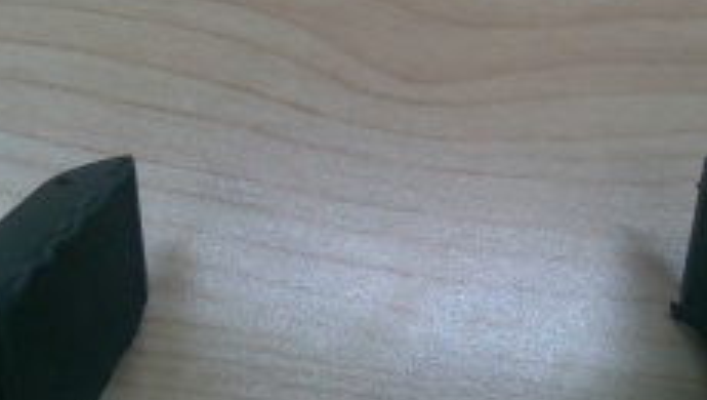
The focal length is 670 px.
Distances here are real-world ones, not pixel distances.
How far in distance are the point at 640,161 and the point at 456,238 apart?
3.5 cm

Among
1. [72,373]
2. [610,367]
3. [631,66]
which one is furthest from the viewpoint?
[631,66]

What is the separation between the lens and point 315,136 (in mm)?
114

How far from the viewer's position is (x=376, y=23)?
0.124 metres

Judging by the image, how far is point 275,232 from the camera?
0.107m

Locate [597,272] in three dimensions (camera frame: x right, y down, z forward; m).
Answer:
(0.038, 0.011, 0.104)

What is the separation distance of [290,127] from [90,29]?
1.75 inches

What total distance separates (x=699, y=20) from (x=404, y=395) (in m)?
0.089

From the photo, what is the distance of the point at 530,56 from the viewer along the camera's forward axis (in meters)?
0.121

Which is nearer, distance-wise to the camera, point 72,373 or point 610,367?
point 72,373

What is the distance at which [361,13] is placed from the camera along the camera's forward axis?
125 millimetres

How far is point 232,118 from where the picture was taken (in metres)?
0.115

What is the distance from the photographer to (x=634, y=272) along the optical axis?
4.08 inches

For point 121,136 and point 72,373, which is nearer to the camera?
point 72,373

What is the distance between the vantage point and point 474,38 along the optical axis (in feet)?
0.401

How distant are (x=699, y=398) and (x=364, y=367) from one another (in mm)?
48

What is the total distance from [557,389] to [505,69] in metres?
0.055

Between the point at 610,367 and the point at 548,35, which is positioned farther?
the point at 548,35

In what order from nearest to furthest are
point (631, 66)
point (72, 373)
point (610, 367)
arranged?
point (72, 373)
point (610, 367)
point (631, 66)

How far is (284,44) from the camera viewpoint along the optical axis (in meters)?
0.122

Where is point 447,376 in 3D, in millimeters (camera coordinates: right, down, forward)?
(13, 25, 98)

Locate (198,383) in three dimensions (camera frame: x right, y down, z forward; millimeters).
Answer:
(-22, 26, 98)

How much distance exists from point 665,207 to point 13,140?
110 mm
